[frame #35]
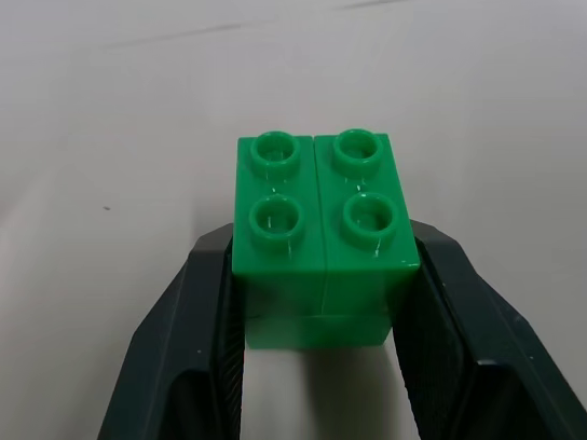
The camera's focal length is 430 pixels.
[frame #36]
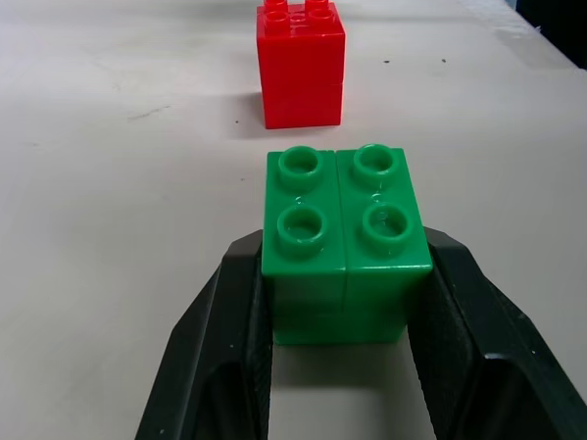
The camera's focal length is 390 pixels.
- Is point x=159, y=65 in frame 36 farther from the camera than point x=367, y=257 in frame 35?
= yes
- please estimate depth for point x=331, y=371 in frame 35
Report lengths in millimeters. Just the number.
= 100
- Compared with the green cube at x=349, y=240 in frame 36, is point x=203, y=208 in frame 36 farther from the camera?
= yes
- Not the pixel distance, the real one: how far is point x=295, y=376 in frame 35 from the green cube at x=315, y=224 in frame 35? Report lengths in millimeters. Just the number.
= 42
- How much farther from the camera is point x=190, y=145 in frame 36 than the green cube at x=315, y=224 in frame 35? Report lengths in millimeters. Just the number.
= 74
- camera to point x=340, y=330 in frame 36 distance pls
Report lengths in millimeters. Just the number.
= 89
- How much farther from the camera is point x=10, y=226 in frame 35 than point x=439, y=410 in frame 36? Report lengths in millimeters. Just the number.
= 56
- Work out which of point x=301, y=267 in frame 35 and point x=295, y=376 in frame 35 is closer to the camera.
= point x=301, y=267 in frame 35
